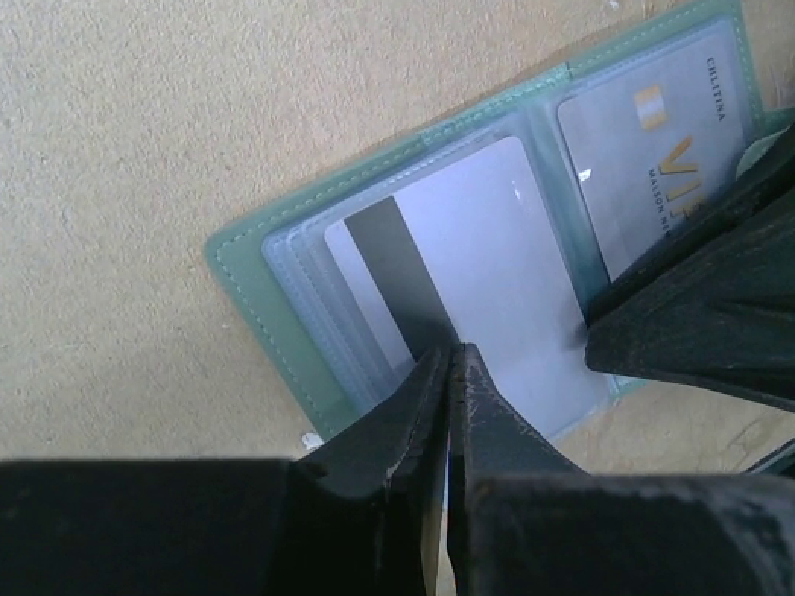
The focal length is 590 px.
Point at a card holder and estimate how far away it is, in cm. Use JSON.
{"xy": [481, 230], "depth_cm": 15.6}
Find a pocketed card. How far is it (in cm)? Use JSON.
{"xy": [655, 131], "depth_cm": 17.1}
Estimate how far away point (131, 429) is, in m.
0.142
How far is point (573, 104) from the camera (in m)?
0.161
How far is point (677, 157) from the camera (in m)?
0.175
